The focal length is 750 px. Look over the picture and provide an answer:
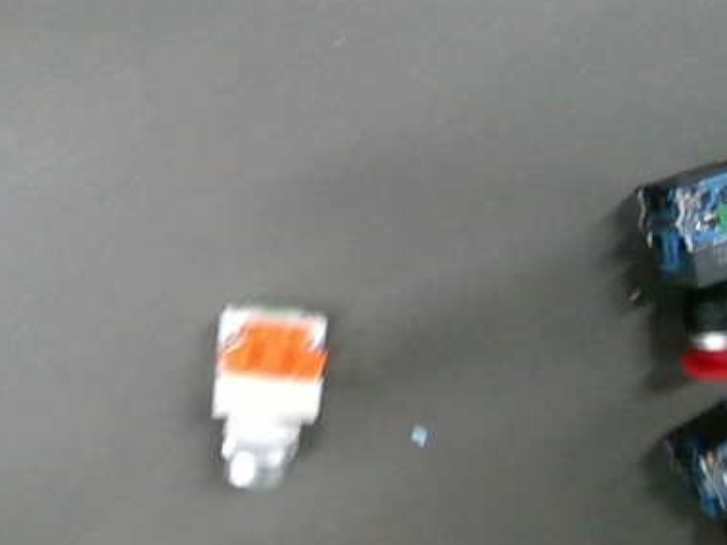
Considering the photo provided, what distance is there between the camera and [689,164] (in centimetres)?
30.3

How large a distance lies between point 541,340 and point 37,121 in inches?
8.18

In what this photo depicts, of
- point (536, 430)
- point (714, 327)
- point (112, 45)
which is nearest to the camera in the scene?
point (112, 45)

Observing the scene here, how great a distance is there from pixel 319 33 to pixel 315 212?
0.063 m

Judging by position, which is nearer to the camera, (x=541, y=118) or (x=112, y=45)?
(x=112, y=45)

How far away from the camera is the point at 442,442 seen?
0.304 meters

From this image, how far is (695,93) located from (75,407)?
0.871ft

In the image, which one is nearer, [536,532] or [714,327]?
[714,327]

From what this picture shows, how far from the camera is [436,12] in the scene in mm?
278

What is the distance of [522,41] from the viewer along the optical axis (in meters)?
0.285

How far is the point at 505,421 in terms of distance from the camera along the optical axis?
0.307m

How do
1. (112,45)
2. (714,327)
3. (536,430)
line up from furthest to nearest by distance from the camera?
(536,430) > (714,327) > (112,45)

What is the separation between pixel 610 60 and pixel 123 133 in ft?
0.594

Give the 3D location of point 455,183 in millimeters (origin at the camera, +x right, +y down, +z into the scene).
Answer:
(34, -33, 289)

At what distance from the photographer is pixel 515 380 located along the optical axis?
12.00 inches

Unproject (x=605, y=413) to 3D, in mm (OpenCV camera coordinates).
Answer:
(100, 59, 314)

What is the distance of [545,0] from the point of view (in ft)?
0.933

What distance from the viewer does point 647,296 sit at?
309mm

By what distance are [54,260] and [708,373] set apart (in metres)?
0.249

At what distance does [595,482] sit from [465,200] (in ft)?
0.442

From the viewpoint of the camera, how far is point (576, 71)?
0.290 metres

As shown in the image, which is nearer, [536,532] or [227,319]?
[227,319]

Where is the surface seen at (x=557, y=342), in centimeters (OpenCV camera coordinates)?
(7.8, 2.9, 30.5)
